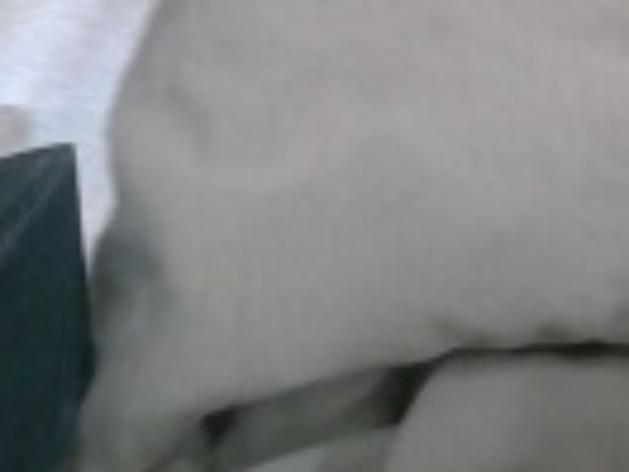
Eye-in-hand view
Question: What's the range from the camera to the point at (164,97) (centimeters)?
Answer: 10.6

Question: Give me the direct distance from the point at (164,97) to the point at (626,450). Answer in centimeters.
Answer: 5.7

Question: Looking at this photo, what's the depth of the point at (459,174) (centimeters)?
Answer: 10.7

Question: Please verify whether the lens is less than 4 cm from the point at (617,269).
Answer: No

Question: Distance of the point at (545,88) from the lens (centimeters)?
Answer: 11.9

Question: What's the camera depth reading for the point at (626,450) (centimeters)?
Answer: 9.8

